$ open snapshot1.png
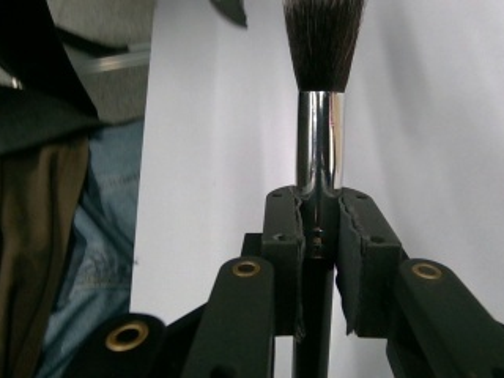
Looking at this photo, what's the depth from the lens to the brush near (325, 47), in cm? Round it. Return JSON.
{"estimate_cm": 8}

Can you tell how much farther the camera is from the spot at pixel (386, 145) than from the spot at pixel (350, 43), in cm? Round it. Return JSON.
{"estimate_cm": 10}

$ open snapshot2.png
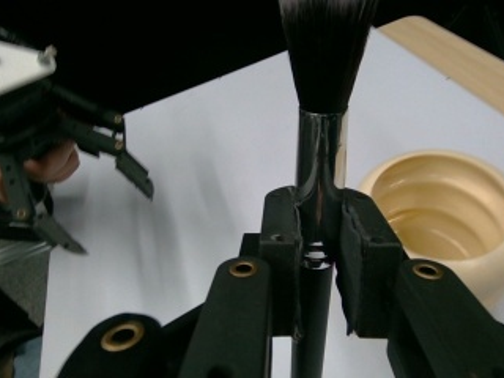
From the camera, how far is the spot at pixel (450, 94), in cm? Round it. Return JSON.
{"estimate_cm": 38}

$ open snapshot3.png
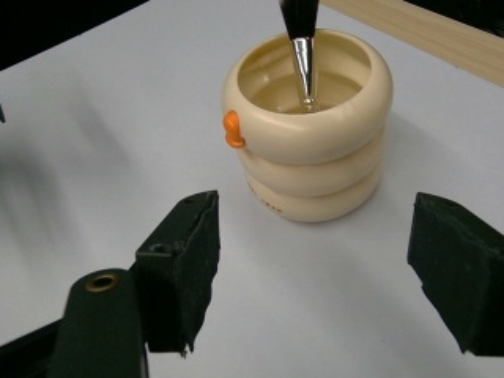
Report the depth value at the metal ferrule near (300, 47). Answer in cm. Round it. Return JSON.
{"estimate_cm": 21}

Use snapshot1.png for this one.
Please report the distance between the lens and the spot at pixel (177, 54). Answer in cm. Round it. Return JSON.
{"estimate_cm": 25}

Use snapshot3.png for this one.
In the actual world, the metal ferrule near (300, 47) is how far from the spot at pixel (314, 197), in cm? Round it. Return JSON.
{"estimate_cm": 9}

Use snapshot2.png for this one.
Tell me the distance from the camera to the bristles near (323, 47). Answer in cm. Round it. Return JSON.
{"estimate_cm": 7}

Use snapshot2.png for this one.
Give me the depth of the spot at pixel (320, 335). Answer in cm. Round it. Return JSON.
{"estimate_cm": 10}

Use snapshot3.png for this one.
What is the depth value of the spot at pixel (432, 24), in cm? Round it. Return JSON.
{"estimate_cm": 39}

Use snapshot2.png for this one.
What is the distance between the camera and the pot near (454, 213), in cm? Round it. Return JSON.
{"estimate_cm": 24}

